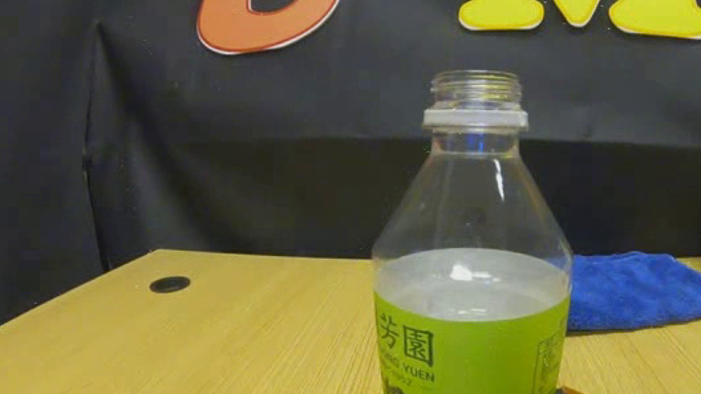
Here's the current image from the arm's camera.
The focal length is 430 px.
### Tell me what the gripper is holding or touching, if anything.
No gripper is visible, and nothing can be seen being held.

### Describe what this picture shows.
An open, clear bottle with a green label stands on a table, with a blue cloth behind it and a black backdrop with parts of colourful shapes at the top.

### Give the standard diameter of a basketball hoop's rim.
A standard basketball rim is 18 inches, or about 46 cm, in diameter.

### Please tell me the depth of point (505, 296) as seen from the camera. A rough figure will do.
93 millimetres.

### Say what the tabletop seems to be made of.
Wood or wood-effect laminate

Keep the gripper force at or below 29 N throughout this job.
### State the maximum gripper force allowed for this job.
The maximum gripper force allowed is 29 N.

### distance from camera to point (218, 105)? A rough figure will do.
595 millimetres.

